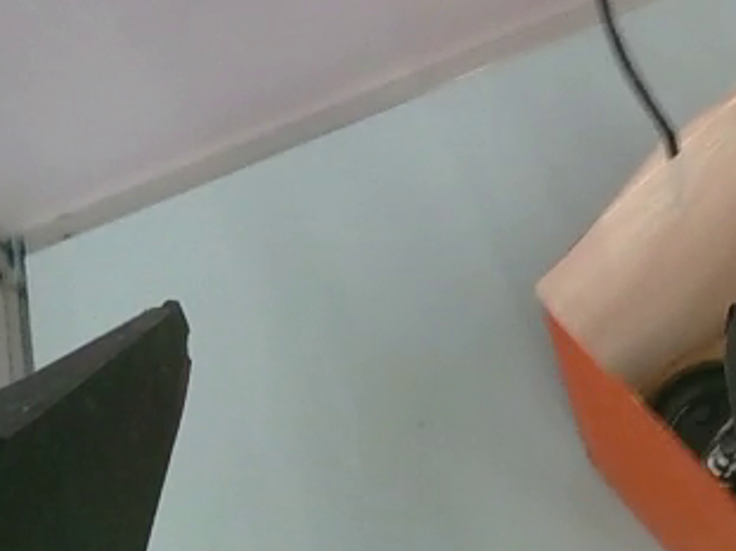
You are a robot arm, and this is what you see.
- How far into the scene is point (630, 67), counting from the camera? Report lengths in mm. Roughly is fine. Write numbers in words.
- Five hundred ninety-eight millimetres
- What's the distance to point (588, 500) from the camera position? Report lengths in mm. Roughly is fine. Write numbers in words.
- Five hundred thirty-eight millimetres
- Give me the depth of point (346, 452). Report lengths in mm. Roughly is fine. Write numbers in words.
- Five hundred ninety-five millimetres
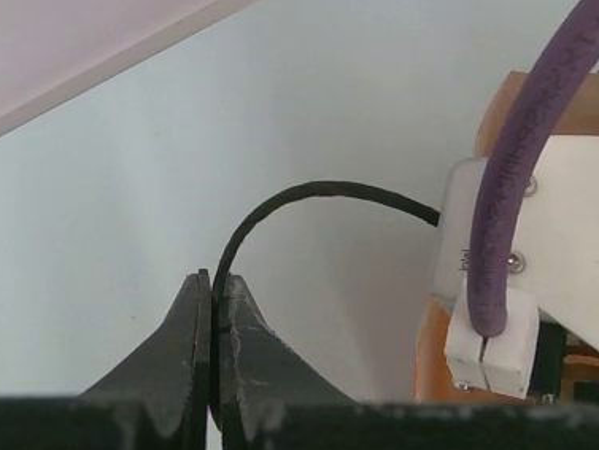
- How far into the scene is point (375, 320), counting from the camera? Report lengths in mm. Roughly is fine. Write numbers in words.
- Four hundred ninety-two millimetres
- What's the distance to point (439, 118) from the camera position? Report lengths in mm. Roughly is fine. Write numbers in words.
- Five hundred eighteen millimetres
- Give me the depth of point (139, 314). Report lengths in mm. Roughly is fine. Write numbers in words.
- Five hundred thirty-seven millimetres
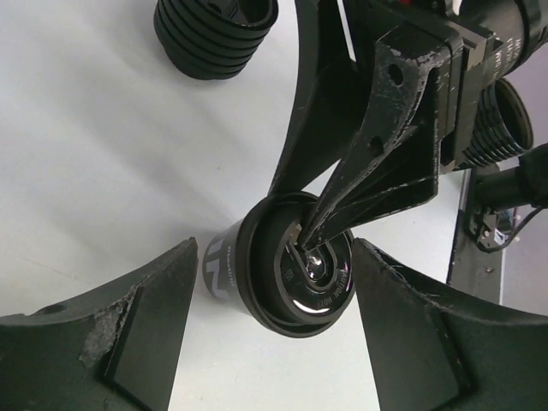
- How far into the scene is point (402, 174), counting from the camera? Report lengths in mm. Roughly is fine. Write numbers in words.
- One hundred seventy-one millimetres
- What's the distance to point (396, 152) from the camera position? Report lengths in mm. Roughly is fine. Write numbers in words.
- One hundred sixty-four millimetres
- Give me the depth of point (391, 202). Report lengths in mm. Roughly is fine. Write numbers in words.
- One hundred seventy-seven millimetres
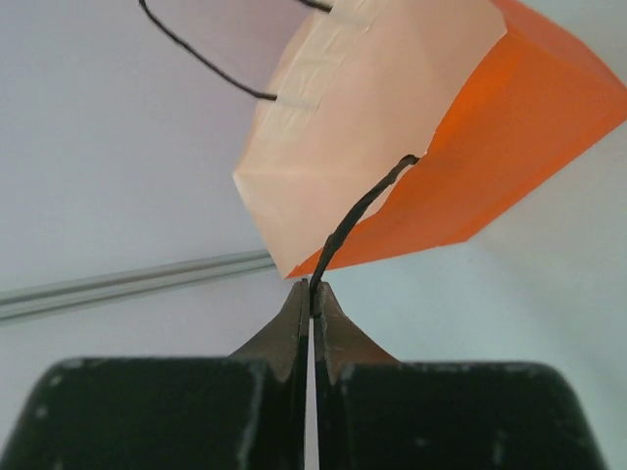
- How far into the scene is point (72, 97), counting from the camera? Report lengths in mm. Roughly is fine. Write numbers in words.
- Three hundred fifty-five millimetres
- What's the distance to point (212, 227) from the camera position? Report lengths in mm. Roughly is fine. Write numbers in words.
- Five hundred ninety-two millimetres
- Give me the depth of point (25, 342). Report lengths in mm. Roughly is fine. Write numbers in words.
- Four hundred seventy-three millimetres
